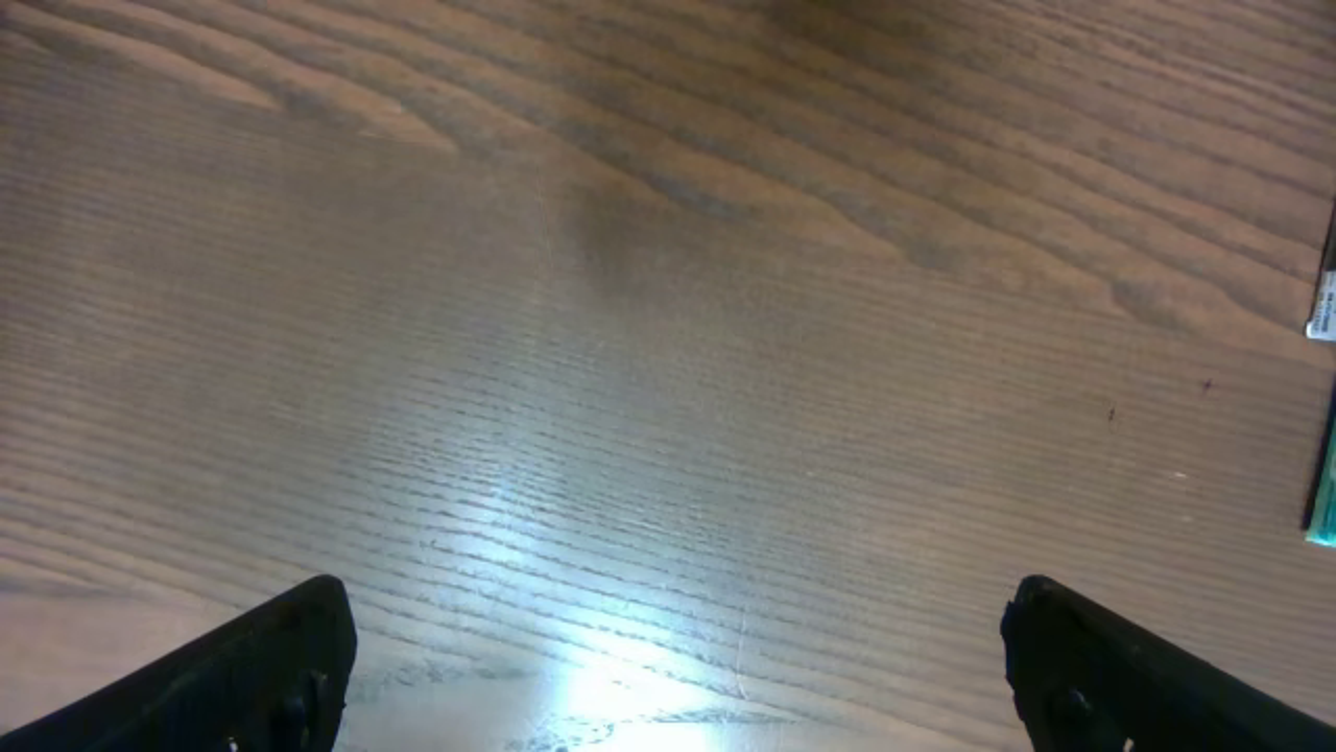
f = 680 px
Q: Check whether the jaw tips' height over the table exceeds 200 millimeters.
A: No
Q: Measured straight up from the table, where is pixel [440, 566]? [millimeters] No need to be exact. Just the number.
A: 0
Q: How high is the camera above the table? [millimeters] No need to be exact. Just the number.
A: 243
